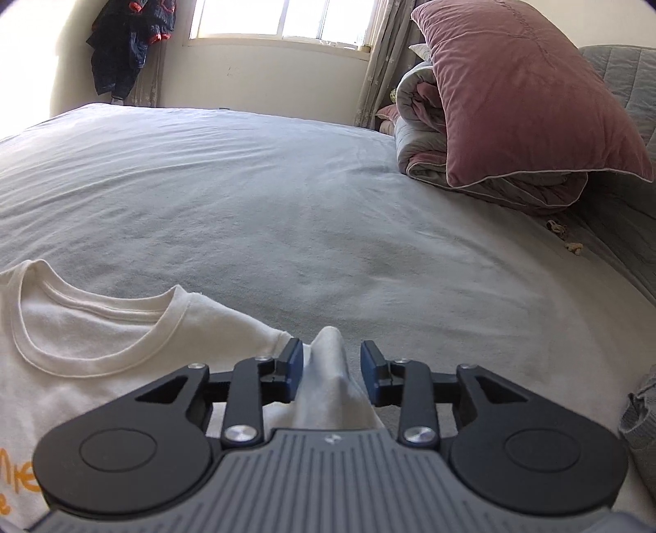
By my estimate, the point at (226, 272) is 0.228 m from the camera.
Of the point at (174, 276) and the point at (477, 204), nearest the camera position is the point at (174, 276).
The range from the camera to the point at (284, 55) is 1.751 m.
Checking the point at (500, 479) against the point at (388, 369), the one with less depth is the point at (500, 479).
The distance from the point at (226, 272) to the point at (469, 393) is 0.199 m.
From the lens, the point at (469, 393) is about 0.070 m away.
The segment joining the point at (388, 369) and the point at (477, 204) has a length of 0.535 m.
The distance of the point at (284, 55) from the point at (500, 479) is about 2.353 m.
